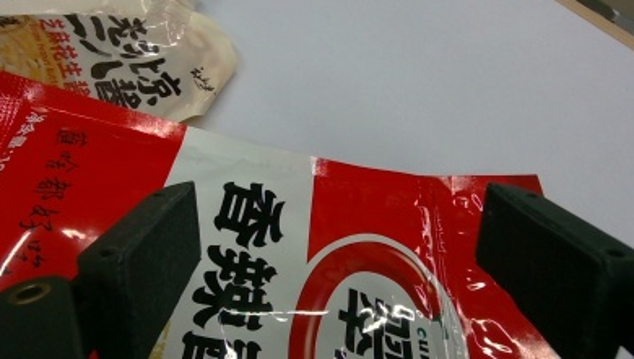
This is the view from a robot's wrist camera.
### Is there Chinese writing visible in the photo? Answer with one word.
Yes

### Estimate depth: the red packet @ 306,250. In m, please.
0.135 meters

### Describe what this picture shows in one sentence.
Two black gripper fingers are over a shiny red and white food packet with Chinese writing, with a second, cream-coloured packet behind it on a pale surface.

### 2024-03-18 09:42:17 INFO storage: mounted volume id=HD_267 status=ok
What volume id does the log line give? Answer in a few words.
HD_267

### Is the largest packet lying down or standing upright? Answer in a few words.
Lying down

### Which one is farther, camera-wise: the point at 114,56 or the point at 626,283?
the point at 114,56

